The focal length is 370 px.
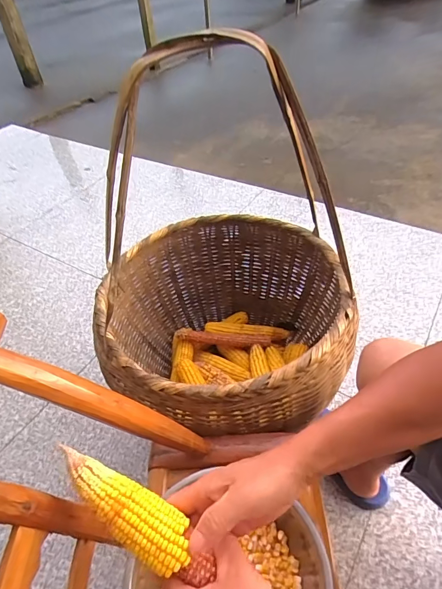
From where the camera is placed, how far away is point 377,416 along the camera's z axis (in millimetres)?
367

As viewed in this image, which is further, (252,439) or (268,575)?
(252,439)

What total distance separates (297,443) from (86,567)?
9.89 inches

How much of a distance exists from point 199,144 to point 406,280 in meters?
1.268

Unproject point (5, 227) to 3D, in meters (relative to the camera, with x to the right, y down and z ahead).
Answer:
(-0.915, -0.283, 1.558)

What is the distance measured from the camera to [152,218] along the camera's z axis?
1548 mm

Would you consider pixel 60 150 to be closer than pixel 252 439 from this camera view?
No

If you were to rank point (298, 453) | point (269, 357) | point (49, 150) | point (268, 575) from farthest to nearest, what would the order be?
point (49, 150) > point (269, 357) > point (268, 575) > point (298, 453)

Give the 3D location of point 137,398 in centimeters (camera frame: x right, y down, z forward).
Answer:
(-13.5, 16.8, 59.3)

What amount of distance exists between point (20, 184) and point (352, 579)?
77.08 inches

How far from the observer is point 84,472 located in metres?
0.346

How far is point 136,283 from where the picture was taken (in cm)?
91.2

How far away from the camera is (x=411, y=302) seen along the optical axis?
116.7 centimetres

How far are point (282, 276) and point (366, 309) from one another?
34.7cm

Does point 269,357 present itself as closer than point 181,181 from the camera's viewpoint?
Yes

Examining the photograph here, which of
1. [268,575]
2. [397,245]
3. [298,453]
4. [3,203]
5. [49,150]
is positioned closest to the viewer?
[298,453]

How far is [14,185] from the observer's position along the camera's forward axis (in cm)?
178.3

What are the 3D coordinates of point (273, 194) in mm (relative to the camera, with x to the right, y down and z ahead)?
(230, -434, 1599)

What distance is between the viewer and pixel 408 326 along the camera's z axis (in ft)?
3.594

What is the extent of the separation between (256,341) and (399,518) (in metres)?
0.482

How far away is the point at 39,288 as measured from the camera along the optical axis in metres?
1.300

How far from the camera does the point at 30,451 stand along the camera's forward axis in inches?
35.71

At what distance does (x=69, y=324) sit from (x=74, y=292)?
14.2 centimetres
